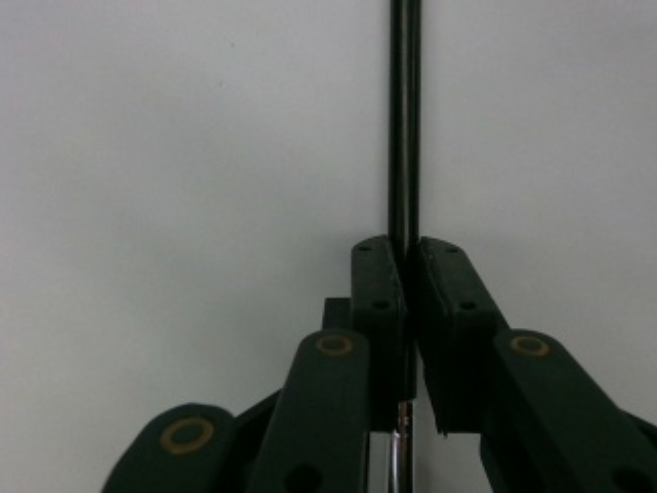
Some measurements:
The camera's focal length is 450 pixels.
Looking through the camera, the brush at column 403, row 124 is about 10 centimeters away.
The range from the camera to the point at column 21, row 352 is 12 centimeters.
Going straight from the point at column 208, row 136 to the point at column 89, row 200 covers 3 centimeters.
The vector from the point at column 639, row 64 to the brush at column 403, row 124 has a length of 6 centimeters.
The range from the camera to the point at column 639, row 64 is 10 centimeters.
